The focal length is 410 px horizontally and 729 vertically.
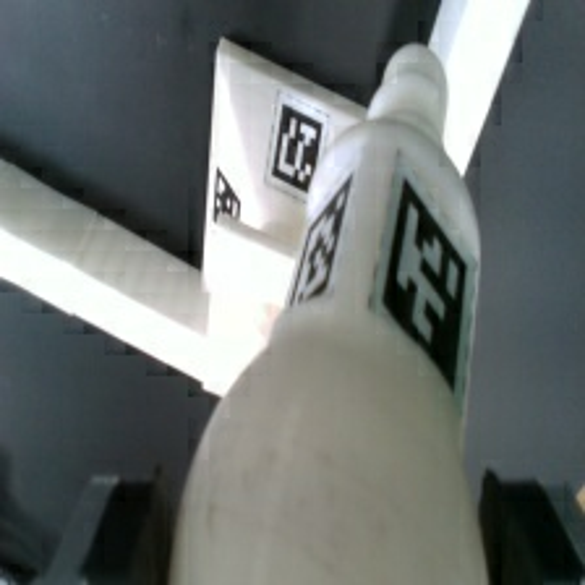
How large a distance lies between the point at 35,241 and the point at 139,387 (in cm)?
9.1

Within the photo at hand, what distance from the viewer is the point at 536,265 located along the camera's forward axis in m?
0.226

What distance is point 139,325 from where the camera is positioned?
23.9cm

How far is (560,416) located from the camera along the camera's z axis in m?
0.262

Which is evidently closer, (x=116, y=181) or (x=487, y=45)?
(x=487, y=45)

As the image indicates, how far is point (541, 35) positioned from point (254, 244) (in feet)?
0.458

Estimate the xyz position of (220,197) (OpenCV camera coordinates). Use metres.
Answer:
(-0.039, -0.026, 0.209)

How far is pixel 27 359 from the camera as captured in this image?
296 mm

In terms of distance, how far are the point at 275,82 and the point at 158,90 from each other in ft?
0.217

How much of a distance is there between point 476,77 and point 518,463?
184 mm

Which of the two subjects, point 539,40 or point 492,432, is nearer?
point 539,40

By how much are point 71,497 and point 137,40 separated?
0.821 feet

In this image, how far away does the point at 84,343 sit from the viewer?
0.284 meters

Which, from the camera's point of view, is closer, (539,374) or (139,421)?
(539,374)

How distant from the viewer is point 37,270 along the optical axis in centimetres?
23.3

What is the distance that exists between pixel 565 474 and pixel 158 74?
29.3 cm

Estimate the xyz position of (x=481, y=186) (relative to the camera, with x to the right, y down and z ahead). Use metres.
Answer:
(0.095, -0.029, 0.213)

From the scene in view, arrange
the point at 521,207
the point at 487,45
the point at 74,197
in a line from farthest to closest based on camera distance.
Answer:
1. the point at 74,197
2. the point at 521,207
3. the point at 487,45

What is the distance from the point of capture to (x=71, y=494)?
1.149ft

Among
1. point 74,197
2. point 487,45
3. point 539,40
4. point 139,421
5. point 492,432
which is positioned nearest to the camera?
point 487,45

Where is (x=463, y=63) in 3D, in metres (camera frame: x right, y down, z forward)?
(0.065, -0.049, 0.160)

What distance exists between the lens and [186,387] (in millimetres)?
289

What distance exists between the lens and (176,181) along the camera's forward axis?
0.757ft
